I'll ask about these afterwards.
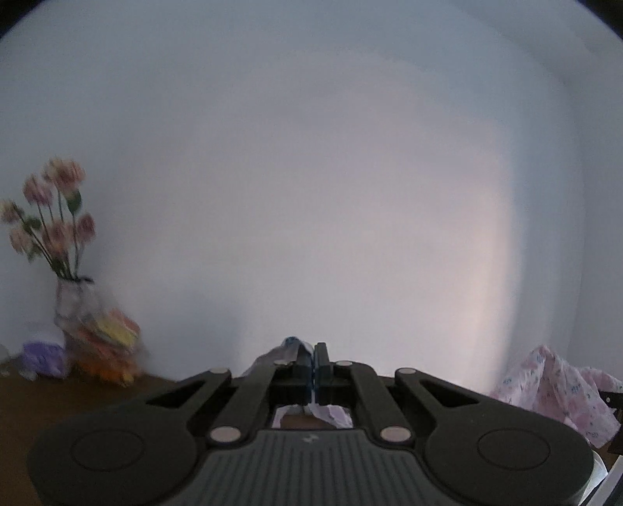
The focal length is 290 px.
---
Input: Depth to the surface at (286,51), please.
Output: Close to 73.8 cm.
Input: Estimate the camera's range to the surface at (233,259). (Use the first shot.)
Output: The camera is 75.2 cm from the surface at (233,259).
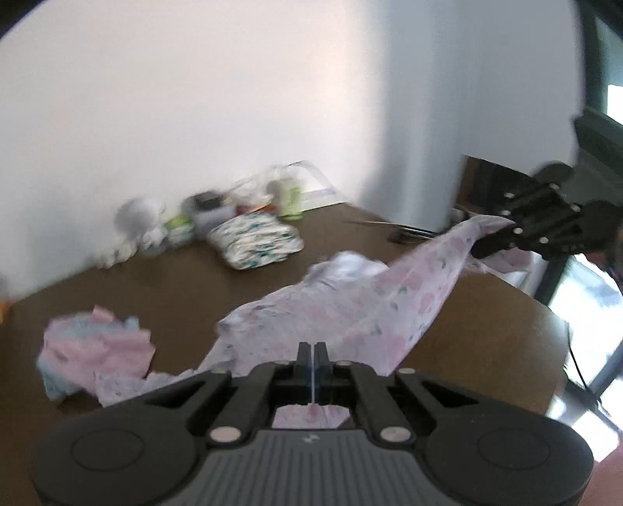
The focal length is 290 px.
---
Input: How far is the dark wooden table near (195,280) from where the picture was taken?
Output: Around 50.1 cm.
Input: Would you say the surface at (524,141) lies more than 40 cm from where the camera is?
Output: yes
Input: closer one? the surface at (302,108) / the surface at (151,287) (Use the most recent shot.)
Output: That would be the surface at (151,287).
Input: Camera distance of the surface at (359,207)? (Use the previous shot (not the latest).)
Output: Somewhere near 78.0 cm.
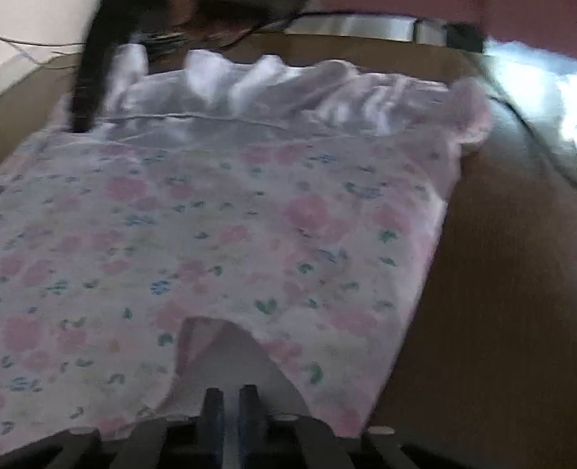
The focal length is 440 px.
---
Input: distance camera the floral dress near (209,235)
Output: I'd estimate 22.8 cm.
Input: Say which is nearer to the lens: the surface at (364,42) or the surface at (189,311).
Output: That would be the surface at (189,311).
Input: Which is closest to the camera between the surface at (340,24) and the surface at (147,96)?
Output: The surface at (147,96) is closest.
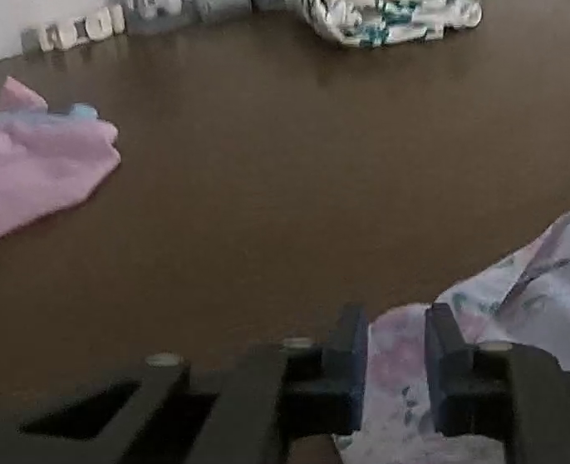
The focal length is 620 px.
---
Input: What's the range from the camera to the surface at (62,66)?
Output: Its depth is about 59.0 cm.
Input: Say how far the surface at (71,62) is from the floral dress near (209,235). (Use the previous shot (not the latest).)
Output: About 51.0 cm apart.
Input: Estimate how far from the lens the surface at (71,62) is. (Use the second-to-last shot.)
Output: I'd say 56.6 cm.
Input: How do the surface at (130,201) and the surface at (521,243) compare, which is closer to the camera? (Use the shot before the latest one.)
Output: The surface at (521,243) is closer to the camera.
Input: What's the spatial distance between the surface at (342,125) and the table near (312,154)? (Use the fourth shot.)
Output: Roughly 3.8 cm.
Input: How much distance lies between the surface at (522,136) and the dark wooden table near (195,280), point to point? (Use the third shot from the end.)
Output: Approximately 129.5 cm.
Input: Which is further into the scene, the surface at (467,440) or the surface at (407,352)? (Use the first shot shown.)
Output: The surface at (407,352), I'd say.
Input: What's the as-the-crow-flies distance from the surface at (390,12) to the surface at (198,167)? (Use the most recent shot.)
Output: That's roughly 24.5 cm.
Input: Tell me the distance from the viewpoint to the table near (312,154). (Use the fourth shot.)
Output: Approximately 36.0 cm.
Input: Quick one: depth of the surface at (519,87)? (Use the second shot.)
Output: Maybe 75.3 cm.
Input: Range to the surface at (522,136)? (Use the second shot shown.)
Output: Around 85.5 cm.
